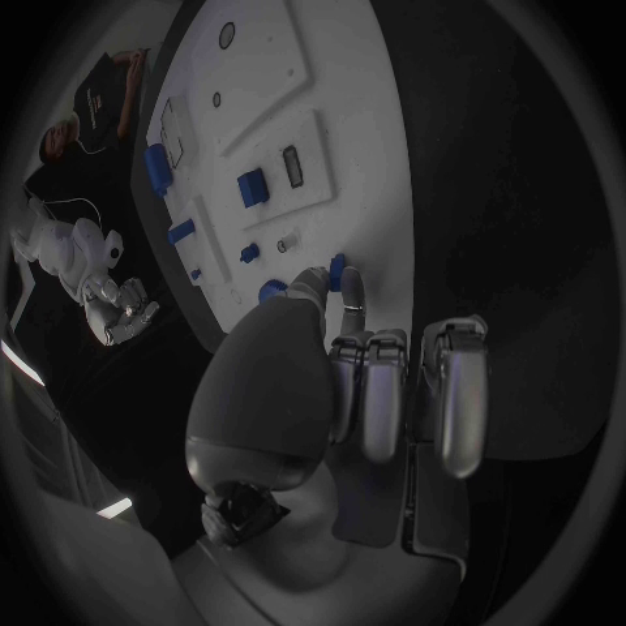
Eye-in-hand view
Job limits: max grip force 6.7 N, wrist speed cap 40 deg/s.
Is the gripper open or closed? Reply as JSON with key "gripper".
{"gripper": "partly closed"}

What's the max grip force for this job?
6.7 N

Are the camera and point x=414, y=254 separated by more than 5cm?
Yes.

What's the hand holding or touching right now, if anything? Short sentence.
It looks to have a small blue part at its thumb and fingertip.

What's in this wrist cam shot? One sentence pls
A grey robot hand reaches over a white table with blue parts and white boards with cutouts, while a person and another robot arm or hand are visible off to the left.

